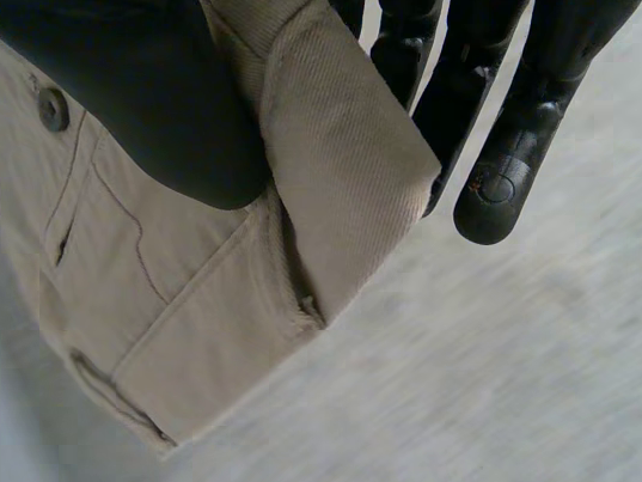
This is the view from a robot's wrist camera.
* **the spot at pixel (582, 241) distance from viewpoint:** 515 mm.
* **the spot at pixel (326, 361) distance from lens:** 511 mm.
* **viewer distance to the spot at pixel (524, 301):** 506 mm.
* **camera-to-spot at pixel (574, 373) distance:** 484 mm.
